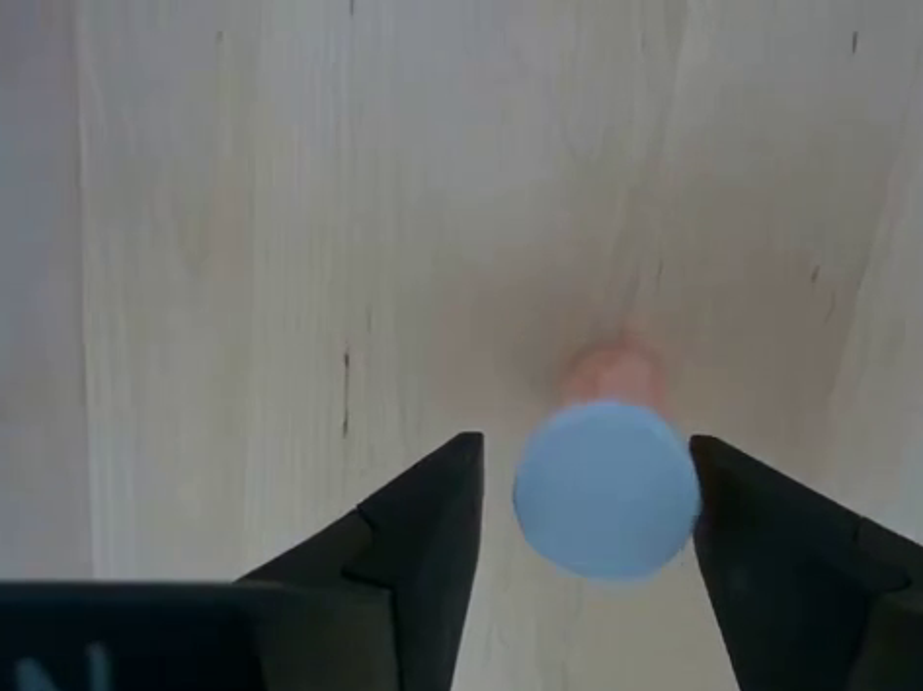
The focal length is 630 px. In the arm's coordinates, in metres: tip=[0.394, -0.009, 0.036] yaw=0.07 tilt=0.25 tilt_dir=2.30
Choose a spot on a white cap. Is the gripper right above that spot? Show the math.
White cap: pixel (607, 487)
Going straight down, the gripper lands at: (589, 466)
Error right in the image ≈ 0.003 m
Error up in the image ≈ 0.004 m
Image right, in the arm's axes = (cos(yaw), sin(yaw)) = (cos(0.07), sin(0.07)) = (0.998, 0.070)
Image up, in the arm's axes = (-sin(yaw), cos(yaw)) = (-0.070, 0.998)
Move = error right × image right + error up × image up = 0.003 × (0.998, 0.070) + 0.004 × (-0.070, 0.998) = (0.003, 0.004) m
New position = tip + move = (0.394, -0.009) + (0.003, 0.004) = (0.397, -0.005) m
Distance to move = √(0.003² + 0.004²) = 0.005 m
Lined up (within 0.02 m)? 0.005 < 0.02, so yes
